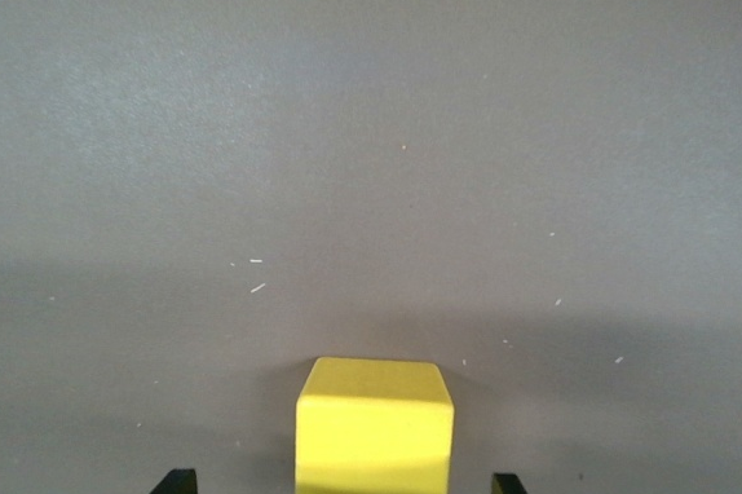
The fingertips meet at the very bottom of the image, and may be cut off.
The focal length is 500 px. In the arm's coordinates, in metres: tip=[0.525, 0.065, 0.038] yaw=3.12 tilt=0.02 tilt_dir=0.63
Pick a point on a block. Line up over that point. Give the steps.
Block: pixel (375, 449)
Spot straight below the gripper: (348, 485)
Error right in the image ≈ 0.009 m
Error up in the image ≈ 0.014 m
Image right, in the arm's axes = (cos(yaw), sin(yaw)) = (cos(3.12), sin(3.12)) = (-1.000, 0.022)
Image up, in the arm's axes = (-sin(yaw), cos(yaw)) = (-0.022, -1.000)
Move = error right × image right + error up × image up = 0.009 × (-1.000, 0.022) + 0.014 × (-0.022, -1.000) = (-0.009, -0.014) m
Target = tip + move = (0.525, 0.065) + (-0.009, -0.014) = (0.516, 0.051) m
Distance to move = √((-0.009)² + (-0.014)²) = 0.017 m
Lined up before moving (within 0.02 m)? 0.017 < 0.02, so yes
